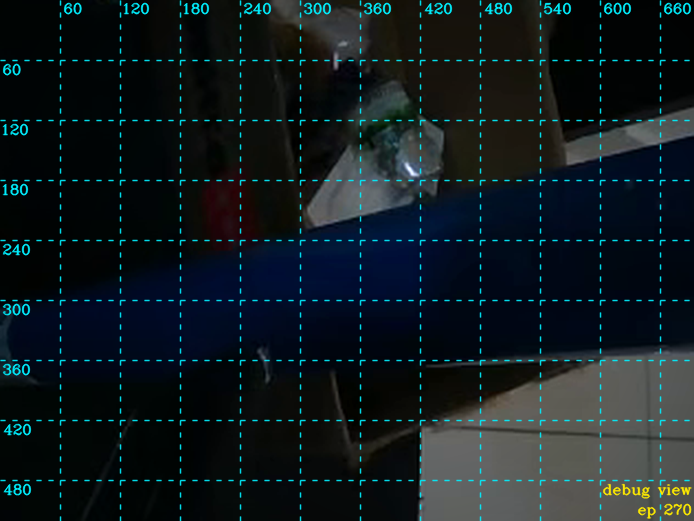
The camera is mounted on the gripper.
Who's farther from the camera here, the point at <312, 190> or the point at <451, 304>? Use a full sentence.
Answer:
Of the point at <312, 190> and the point at <451, 304>, the one sitting further away is the point at <312, 190>.
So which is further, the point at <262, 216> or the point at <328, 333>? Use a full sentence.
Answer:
In terms of distance to the camera, between the point at <262, 216> and the point at <328, 333> the larger belongs to the point at <262, 216>.
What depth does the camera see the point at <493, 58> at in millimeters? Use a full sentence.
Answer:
The camera sees the point at <493, 58> at a depth of 712 mm.
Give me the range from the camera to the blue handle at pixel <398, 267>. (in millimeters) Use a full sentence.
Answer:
The distance between the lens and the blue handle at pixel <398, 267> is 116 mm.
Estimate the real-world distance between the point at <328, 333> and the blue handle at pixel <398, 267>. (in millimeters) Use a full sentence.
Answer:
The point at <328, 333> and the blue handle at pixel <398, 267> are 16 mm apart.
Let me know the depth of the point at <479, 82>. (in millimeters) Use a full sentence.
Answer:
From the lens, the point at <479, 82> is about 726 mm away.
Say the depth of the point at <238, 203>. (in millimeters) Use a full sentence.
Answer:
From the viewpoint of this photo, the point at <238, 203> is 550 mm away.
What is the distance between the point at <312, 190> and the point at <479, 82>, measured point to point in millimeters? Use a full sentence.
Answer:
The point at <312, 190> and the point at <479, 82> sit about 178 mm from each other.
